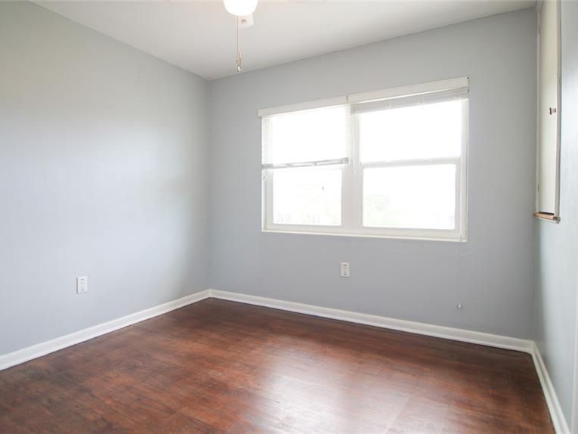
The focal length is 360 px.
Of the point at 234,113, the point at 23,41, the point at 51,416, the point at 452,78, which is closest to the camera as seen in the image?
the point at 51,416

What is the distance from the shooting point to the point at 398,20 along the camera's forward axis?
2764 mm

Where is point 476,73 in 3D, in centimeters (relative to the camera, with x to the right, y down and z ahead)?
(138, -107, 282)

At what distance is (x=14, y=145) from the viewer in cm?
218

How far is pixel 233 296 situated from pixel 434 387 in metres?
2.25

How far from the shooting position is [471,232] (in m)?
2.87

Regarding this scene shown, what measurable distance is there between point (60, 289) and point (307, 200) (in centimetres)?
227

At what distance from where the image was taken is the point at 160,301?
337 cm

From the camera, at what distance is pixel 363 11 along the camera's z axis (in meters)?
2.62

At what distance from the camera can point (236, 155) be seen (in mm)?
3839

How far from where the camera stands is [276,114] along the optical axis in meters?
3.60

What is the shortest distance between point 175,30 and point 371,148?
1.90 meters

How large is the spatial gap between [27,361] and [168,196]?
1.76 meters

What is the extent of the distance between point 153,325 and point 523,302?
9.46 feet

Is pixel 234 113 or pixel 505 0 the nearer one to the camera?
pixel 505 0

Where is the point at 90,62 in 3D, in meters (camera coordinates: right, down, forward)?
(-1.56, -1.21, 2.66)

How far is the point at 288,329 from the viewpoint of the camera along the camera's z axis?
304 cm

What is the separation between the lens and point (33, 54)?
2279 mm

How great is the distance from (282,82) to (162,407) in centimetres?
297

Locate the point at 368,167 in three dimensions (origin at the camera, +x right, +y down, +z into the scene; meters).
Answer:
(0.68, -0.44, 3.24)

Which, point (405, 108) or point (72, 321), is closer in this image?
point (72, 321)

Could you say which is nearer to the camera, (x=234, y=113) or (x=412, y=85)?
(x=412, y=85)

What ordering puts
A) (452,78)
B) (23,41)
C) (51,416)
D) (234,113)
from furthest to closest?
(234,113) → (452,78) → (23,41) → (51,416)
